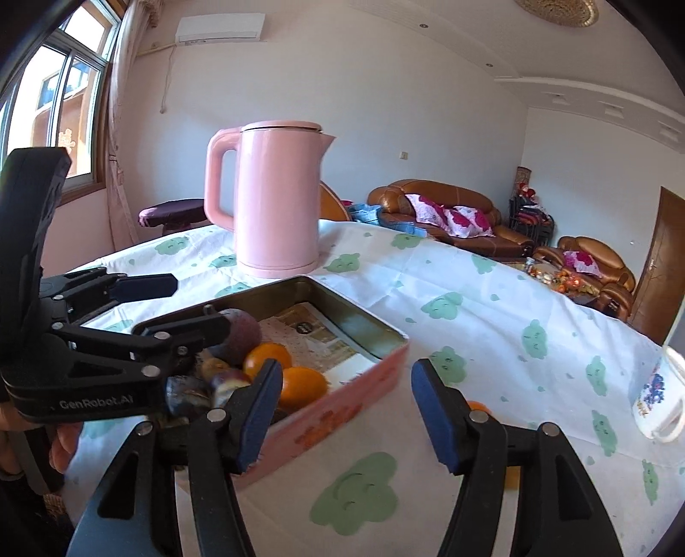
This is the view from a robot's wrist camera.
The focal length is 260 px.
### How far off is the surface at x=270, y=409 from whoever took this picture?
0.094 m

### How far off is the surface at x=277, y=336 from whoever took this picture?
0.259 m

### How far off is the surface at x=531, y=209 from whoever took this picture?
2.999 m

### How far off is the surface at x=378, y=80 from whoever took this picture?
2.044 m

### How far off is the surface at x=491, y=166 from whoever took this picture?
3.128 m

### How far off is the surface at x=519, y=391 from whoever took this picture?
0.212 m

